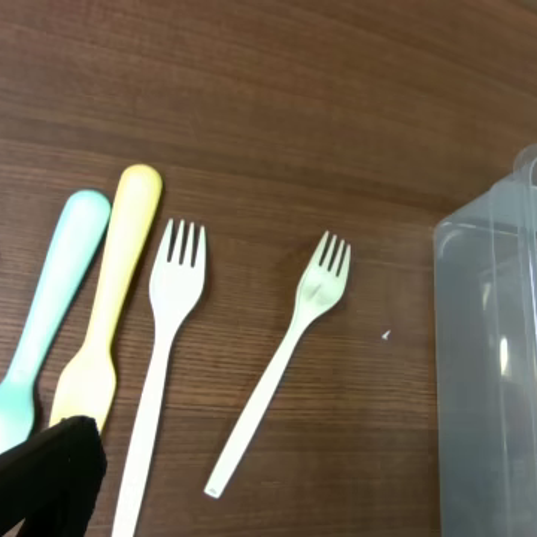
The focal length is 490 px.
How far are the pincers' tips from the yellow handle at pixel (x=139, y=188)?
Answer:
21.3 cm
Tell me the sideways distance I'd have to cover to line up with the pale blue handle at pixel (x=82, y=224).
Answer:
left: 12.9 cm
Is the pale blue handle at pixel (x=82, y=224) still farther away than 8 cm along the line the tool tip is pointing? (yes/no)
Answer:
yes
Should the hand be moved left or right to match up with the yellow plastic utensil at pixel (x=88, y=379)?
Answer:
left
